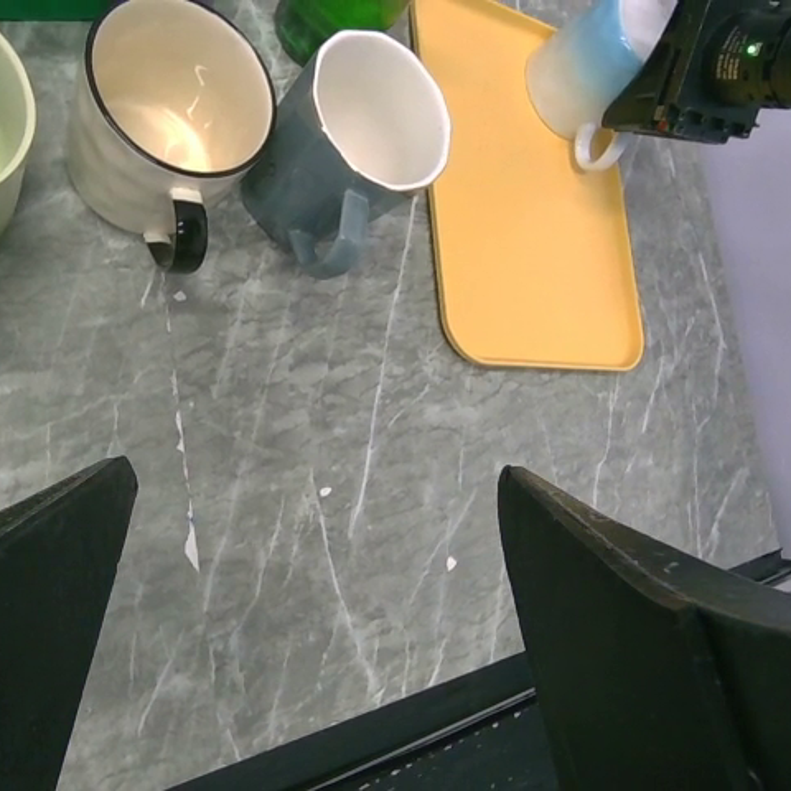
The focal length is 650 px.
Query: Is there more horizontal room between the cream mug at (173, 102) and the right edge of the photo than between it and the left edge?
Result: yes
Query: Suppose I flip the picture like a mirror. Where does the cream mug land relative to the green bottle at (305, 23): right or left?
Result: right
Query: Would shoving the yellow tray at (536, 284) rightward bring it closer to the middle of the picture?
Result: no
